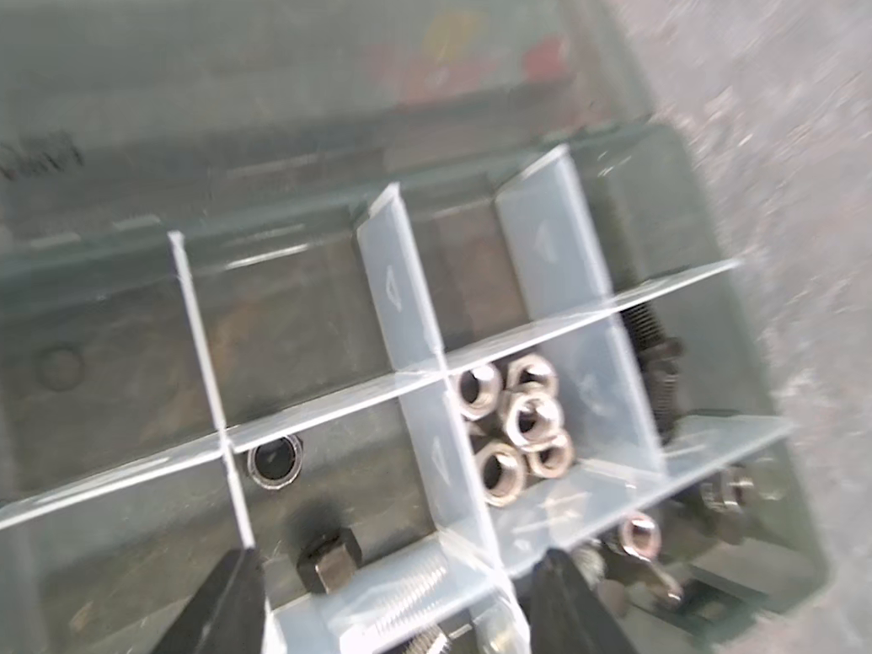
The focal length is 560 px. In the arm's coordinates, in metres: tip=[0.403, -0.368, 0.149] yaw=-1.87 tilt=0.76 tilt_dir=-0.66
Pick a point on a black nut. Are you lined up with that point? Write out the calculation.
Black nut: at (328, 565)
Going straight down, the gripper lands at: (281, 491)
Gap right in the image ~ 0.017 m
Gap up in the image ~ -0.024 m
Image right, in the arm's axes = (cos(yaw), sin(yaw)) = (cos(-1.87), sin(-1.87)) = (-0.295, -0.956)
Image up, in the arm's axes = (-sin(yaw), cos(yaw)) = (0.956, -0.295)
Move = gap right * image right + gap up * image up = 0.017 * (-0.295, -0.956) + (-0.024) * (0.956, -0.295) = (-0.028, -0.009) m
Target = tip + move = (0.403, -0.368) + (-0.028, -0.009) = (0.375, -0.377) m
Distance to move = sqrt((-0.028)**2 + (-0.009)**2) = 0.029 m
Lined up (within 0.02 m)? 0.029 >= 0.02, so no
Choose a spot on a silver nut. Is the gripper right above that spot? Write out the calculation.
Silver nut: at (502, 471)
Going straight down, the gripper lands at: (281, 491)
Gap right in the image ~ 0.097 m
Gap up in the image ~ 0.003 m
Image right, in the arm's axes = (cos(yaw), sin(yaw)) = (cos(-1.87), sin(-1.87)) = (-0.295, -0.956)
Image up, in the arm's axes = (-sin(yaw), cos(yaw)) = (0.956, -0.295)
Move = gap right * image right + gap up * image up = 0.097 * (-0.295, -0.956) + 0.003 * (0.956, -0.295) = (-0.026, -0.094) m
Target = tip + move = (0.403, -0.368) + (-0.026, -0.094) = (0.377, -0.462) m
Distance to move = sqrt((-0.026)**2 + (-0.094)**2) = 0.098 m
Lined up (within 0.02 m)? 0.098 >= 0.02, so no
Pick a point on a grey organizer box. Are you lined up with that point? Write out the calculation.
Grey organizer box: at (277, 162)
Going straight down, the gripper lands at: (281, 491)
Gap right in the image ~ -0.004 m
Gap up in the image ~ 0.124 m
Image right, in the arm's axes = (cos(yaw), sin(yaw)) = (cos(-1.87), sin(-1.87)) = (-0.295, -0.956)
Image up, in the arm's axes = (-sin(yaw), cos(yaw)) = (0.956, -0.295)
Move = gap right * image right + gap up * image up = -0.004 * (-0.295, -0.956) + 0.124 * (0.956, -0.295) = (0.120, -0.033) m
Target = tip + move = (0.403, -0.368) + (0.120, -0.033) = (0.523, -0.401) m
Distance to move = sqrt(0.120**2 + (-0.033)**2) = 0.124 m
Lined up (within 0.02 m)? 0.124 >= 0.02, so no
